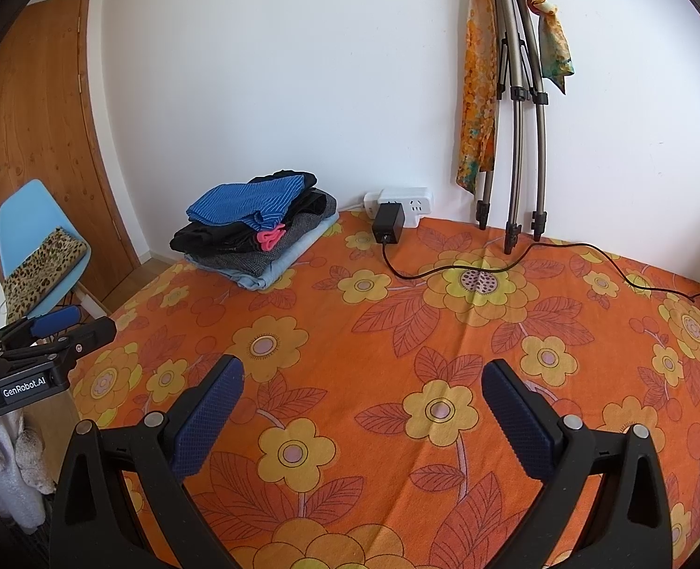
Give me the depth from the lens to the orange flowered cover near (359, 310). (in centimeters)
35.6
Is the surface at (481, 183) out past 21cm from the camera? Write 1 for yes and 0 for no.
1
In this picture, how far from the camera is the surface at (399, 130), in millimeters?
467
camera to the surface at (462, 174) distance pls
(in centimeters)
43.9
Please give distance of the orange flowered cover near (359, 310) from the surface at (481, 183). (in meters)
0.309
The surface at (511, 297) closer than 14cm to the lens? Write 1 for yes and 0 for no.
0
